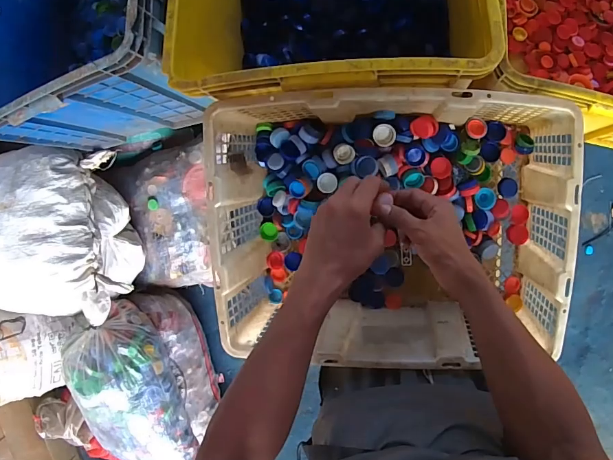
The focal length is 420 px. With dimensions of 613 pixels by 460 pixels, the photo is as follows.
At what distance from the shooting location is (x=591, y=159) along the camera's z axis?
3.803 feet

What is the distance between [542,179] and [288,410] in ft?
1.453

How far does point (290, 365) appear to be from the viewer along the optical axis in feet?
1.280

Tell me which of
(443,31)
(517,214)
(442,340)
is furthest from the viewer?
(443,31)

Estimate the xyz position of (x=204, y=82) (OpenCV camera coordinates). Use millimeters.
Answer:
(-127, -184, 490)

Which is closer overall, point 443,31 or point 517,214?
point 517,214

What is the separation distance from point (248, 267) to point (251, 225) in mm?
75

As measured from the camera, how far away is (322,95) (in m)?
0.486

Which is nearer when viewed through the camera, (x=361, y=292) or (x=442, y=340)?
(x=442, y=340)

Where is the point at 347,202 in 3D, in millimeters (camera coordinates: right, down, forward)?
(40, -27, 416)

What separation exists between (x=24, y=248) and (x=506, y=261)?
940 millimetres

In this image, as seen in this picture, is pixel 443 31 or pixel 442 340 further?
pixel 443 31

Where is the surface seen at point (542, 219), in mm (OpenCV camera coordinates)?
(341, -22, 546)

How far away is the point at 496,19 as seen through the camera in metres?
0.425

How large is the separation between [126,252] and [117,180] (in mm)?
230

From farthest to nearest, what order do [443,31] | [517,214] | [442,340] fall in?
[443,31]
[517,214]
[442,340]

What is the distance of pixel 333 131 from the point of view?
0.604m

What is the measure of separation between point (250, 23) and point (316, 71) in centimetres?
35.1

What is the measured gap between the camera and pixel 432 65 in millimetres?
446

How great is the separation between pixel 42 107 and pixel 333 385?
585 mm

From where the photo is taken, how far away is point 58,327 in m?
1.192

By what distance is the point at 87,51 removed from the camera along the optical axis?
79.5 cm

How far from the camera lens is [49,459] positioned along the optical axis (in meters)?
1.387
